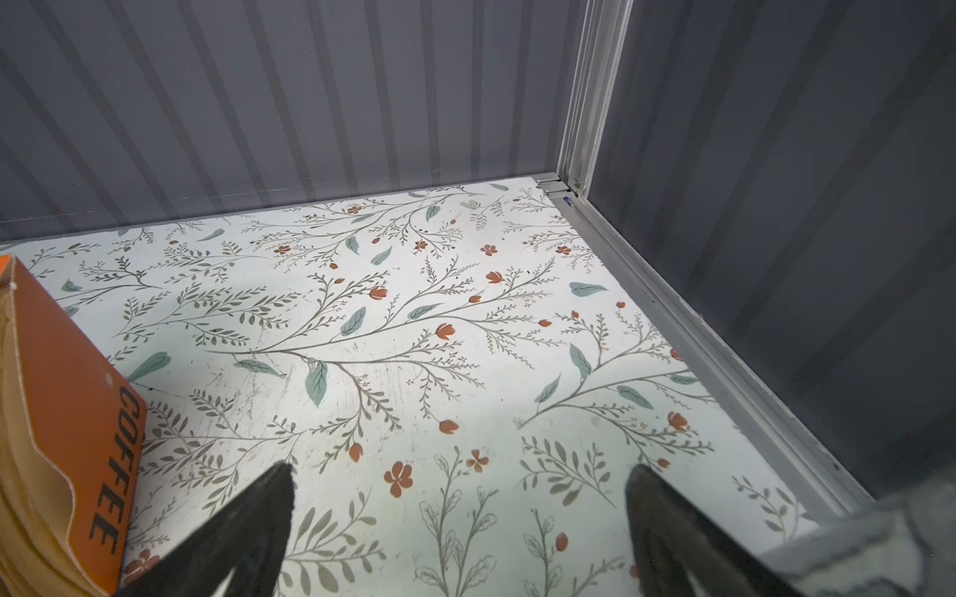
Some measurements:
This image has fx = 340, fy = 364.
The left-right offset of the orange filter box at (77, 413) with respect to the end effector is 17.7 cm to the left.
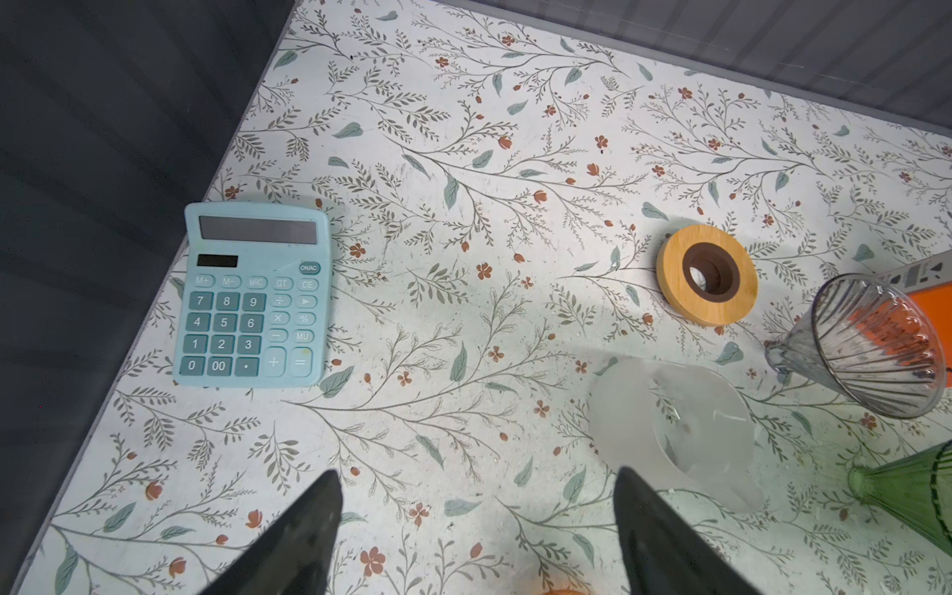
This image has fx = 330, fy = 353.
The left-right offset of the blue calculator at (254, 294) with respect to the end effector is 18.8 cm to the left.
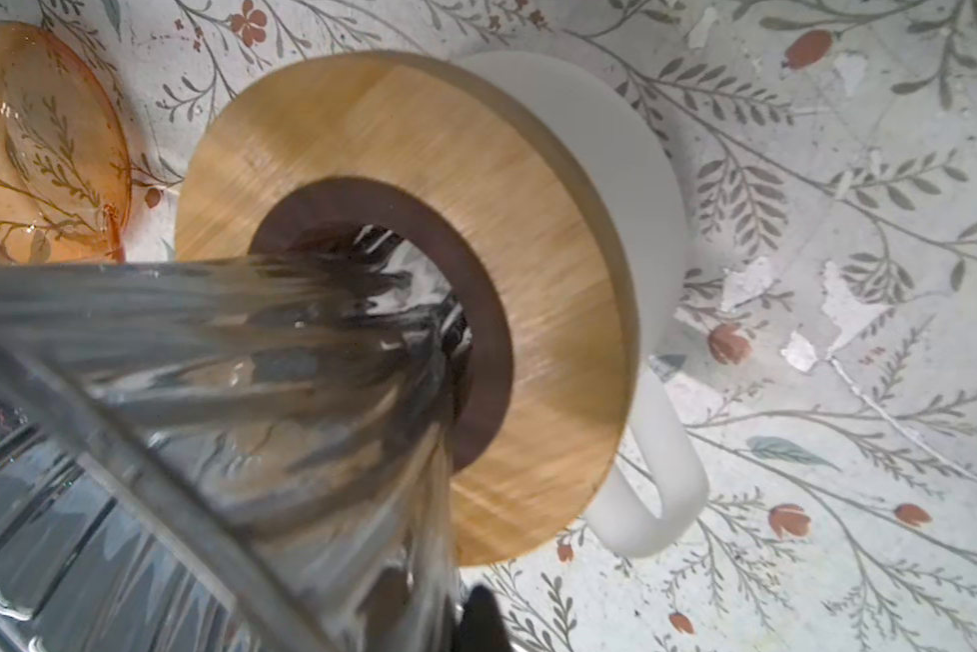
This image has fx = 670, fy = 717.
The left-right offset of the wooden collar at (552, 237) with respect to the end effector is 1.9 cm to the right.
